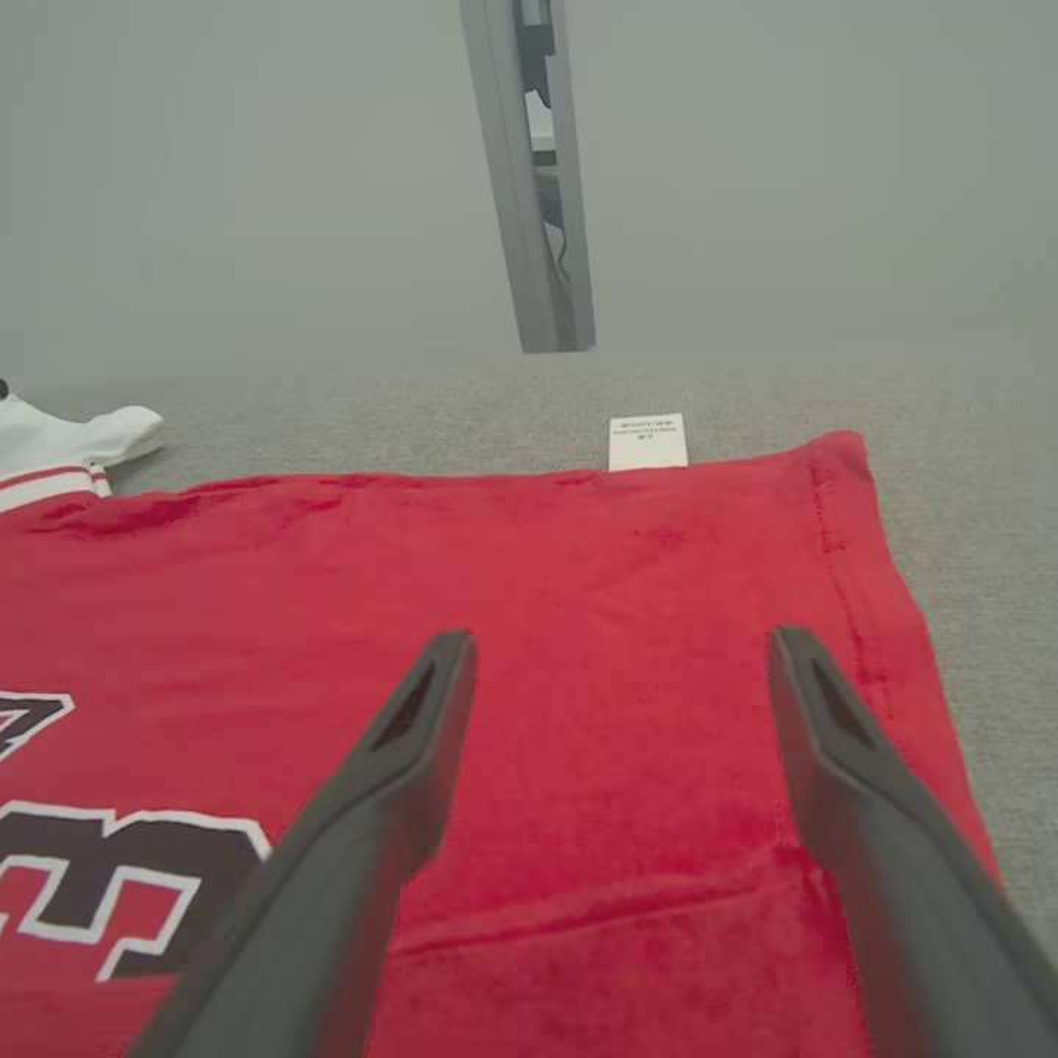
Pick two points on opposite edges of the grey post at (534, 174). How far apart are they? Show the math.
Actual span ≈ 7.3 cm
Opposite edges: (489, 179), (580, 169)
Span in the image = √((580 - 489)² + (179 - 169)²) = 92 px
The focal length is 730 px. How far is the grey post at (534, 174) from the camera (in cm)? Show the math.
Depth = focal length · actual span / span in the image = 730 · 7.3 / 92 = 57.9 cm
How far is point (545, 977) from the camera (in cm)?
12.0
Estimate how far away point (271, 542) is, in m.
0.23
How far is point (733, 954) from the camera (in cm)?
11.9
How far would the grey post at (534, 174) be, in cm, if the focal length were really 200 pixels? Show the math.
Depth = focal length · actual span / span in the image = 200 · 7.3 / 92 = 15.9 cm
